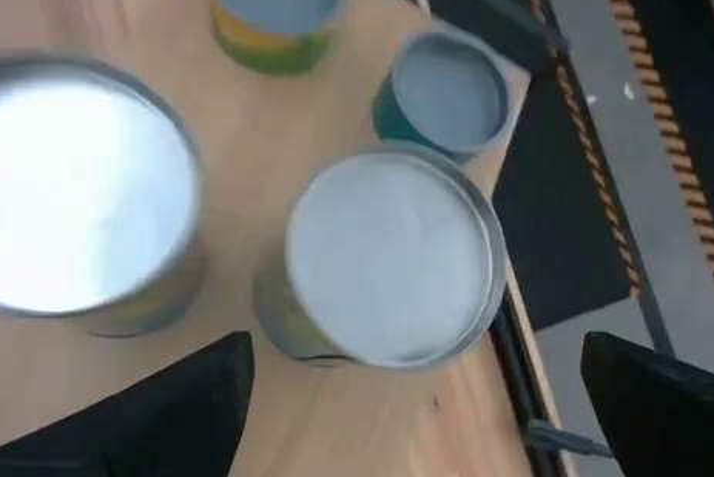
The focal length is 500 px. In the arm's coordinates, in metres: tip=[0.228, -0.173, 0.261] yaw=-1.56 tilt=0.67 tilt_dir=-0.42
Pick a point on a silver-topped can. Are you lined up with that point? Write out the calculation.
Silver-topped can: pixel (390, 263)
Spot straight below the gripper: (381, 359)
Gap right in the image ≈ 0.002 m
Gap up in the image ≈ 0.027 m
Image right, in the arm's axes = (cos(yaw), sin(yaw)) = (cos(-1.56), sin(-1.56)) = (0.011, -1.000)
Image up, in the arm's axes = (-sin(yaw), cos(yaw)) = (1.000, 0.011)
Move = gap right × image right + gap up × image up = 0.002 × (0.011, -1.000) + 0.027 × (1.000, 0.011) = (0.027, -0.002) m
Goal = tip + move = (0.228, -0.173) + (0.027, -0.002) = (0.255, -0.175) m
Distance to move = √(0.027² + (-0.002)²) = 0.027 m
Lined up (within 0.02 m)? 0.027 ≥ 0.02, so no
